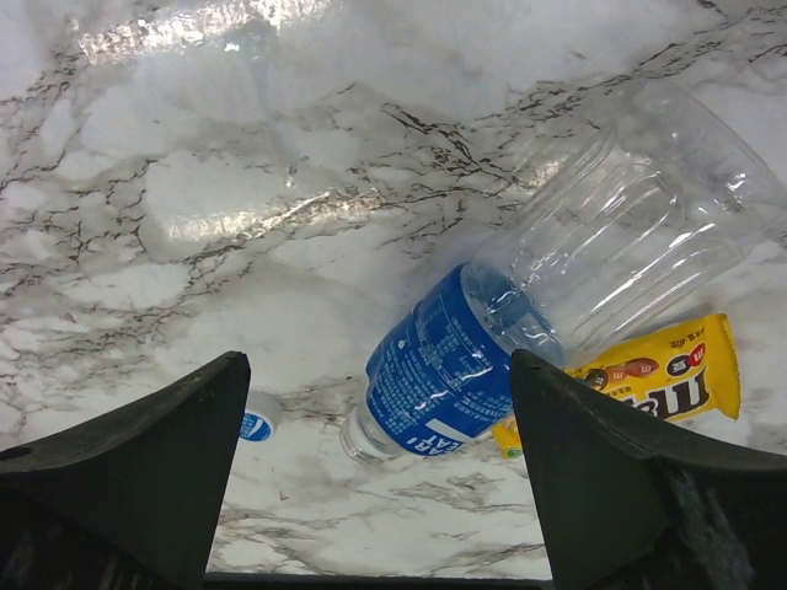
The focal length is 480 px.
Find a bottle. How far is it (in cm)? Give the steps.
Pixel: (665, 202)
Opposite edges: (409, 451), (735, 134)
Apparent size = √((735 − 409)² + (451 − 134)²) = 455 px
Real size ≈ 18.1 cm
Depth = focal length × real size ÷ apparent size = 480 × 18.1 ÷ 455 = 19.1 cm
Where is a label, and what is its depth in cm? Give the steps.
Pixel: (438, 371)
Opposite edges: (403, 319), (479, 433)
Apparent size = √((479 − 403)² + (433 − 319)²) = 137 px
Real size ≈ 5.7 cm
Depth = focal length × real size ÷ apparent size = 480 × 5.7 ÷ 137 = 20.0 cm
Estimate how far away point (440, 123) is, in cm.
19.2
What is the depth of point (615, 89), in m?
0.179
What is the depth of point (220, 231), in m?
0.228
